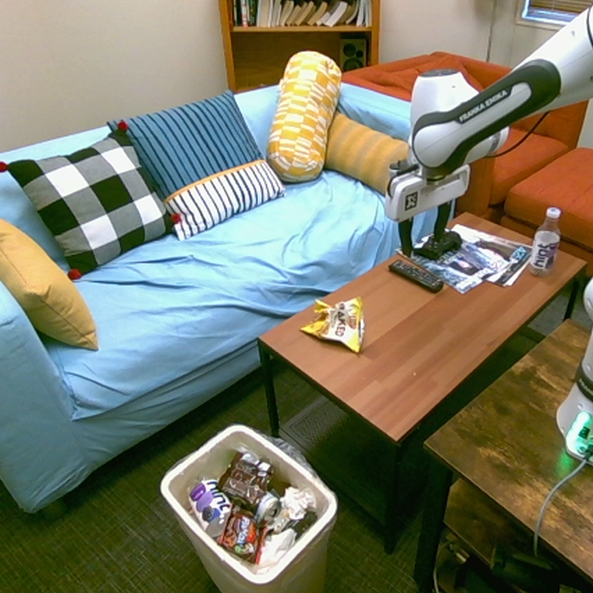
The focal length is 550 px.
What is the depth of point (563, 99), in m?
0.741
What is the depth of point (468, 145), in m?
0.819
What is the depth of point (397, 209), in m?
1.001
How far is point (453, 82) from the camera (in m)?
0.912
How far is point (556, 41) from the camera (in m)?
0.725
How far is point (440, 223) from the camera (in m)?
1.128
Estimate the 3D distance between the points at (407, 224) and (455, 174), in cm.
14.1
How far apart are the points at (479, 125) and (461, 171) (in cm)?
28.3
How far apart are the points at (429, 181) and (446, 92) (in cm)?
16.6
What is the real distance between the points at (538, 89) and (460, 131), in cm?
12.8
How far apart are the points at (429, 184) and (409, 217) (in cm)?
7.2
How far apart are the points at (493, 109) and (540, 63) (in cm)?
8.4
